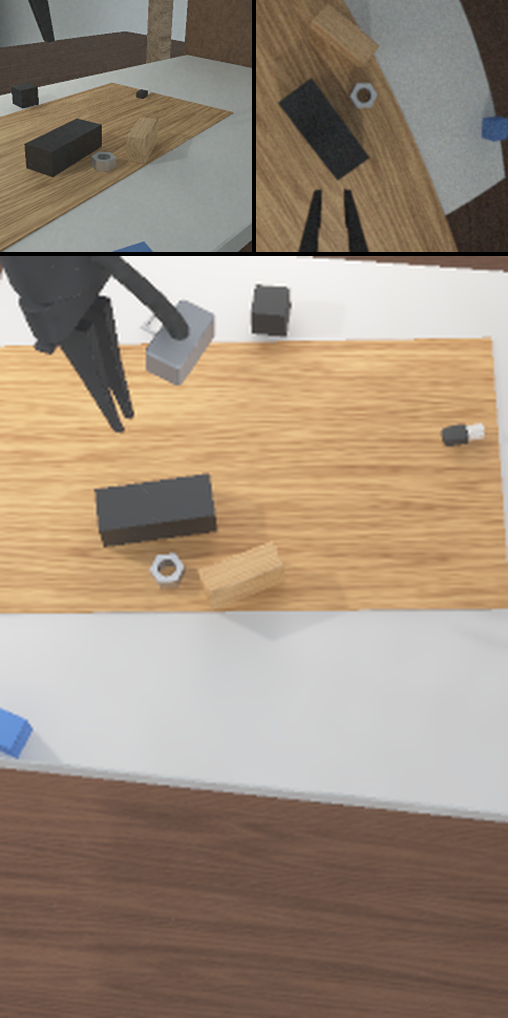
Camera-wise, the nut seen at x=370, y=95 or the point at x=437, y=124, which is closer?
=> The nut seen at x=370, y=95.
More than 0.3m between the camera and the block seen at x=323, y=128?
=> Nope.
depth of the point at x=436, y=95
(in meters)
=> Approx. 0.298m.
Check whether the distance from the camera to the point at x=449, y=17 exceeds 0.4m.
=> Nope.
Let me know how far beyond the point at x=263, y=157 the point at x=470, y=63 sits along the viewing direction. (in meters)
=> Approx. 0.059m.
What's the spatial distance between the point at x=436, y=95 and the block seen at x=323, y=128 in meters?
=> Approx. 0.148m.
